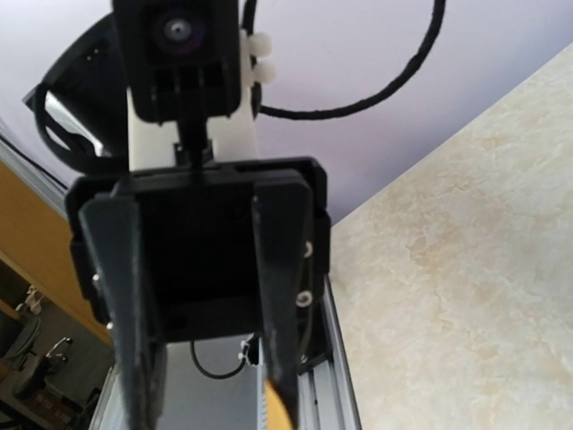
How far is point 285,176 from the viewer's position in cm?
16.9

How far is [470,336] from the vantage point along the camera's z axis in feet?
1.340

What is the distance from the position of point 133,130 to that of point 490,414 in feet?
1.112

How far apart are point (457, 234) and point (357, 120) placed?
0.901 feet

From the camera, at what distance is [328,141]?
732 mm

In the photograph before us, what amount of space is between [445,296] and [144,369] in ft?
1.349

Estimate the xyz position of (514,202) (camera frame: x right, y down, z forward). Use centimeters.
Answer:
(26.7, -1.5, 49.2)

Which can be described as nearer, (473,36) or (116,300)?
(116,300)

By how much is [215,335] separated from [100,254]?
0.067 m

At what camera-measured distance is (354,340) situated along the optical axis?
1.705 feet

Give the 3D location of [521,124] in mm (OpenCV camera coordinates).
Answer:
(331, -125, 582)

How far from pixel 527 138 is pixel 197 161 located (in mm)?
507

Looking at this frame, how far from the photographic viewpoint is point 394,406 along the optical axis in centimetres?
41.2

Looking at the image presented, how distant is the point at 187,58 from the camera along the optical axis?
12.8 cm

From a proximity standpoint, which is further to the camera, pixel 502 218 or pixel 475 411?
pixel 502 218

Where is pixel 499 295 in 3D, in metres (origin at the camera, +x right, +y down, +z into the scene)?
(0.212, 0.078, 0.419)

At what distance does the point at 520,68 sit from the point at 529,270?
42.7 cm

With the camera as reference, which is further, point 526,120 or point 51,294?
point 51,294

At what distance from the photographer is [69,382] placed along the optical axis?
352.4cm

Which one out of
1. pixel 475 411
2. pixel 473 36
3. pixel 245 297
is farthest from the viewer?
pixel 473 36

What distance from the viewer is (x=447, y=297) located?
465 mm

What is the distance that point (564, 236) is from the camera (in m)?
0.406

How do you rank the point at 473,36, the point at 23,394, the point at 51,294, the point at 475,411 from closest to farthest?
the point at 475,411, the point at 473,36, the point at 51,294, the point at 23,394
